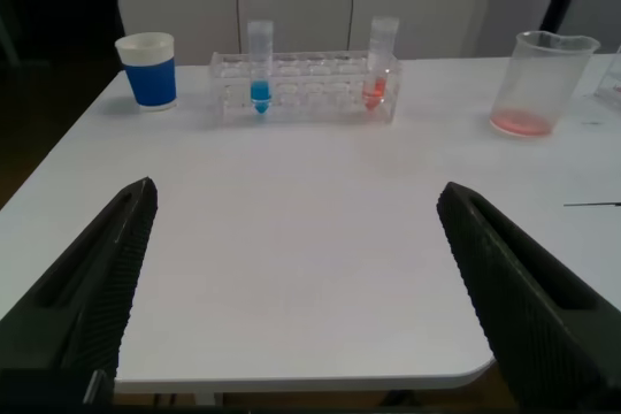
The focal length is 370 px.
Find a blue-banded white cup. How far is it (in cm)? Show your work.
Pixel: (145, 47)
Edges: (143, 33), (147, 109)
Size in the image = √((147 - 143)² + (109 - 33)²) = 76 px
Real size ≈ 10.5 cm
Depth = focal length × real size / size in the image = 370 × 10.5 / 76 = 51.1 cm
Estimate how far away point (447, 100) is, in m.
0.54
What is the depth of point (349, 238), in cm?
32.8
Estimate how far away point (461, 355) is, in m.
0.24
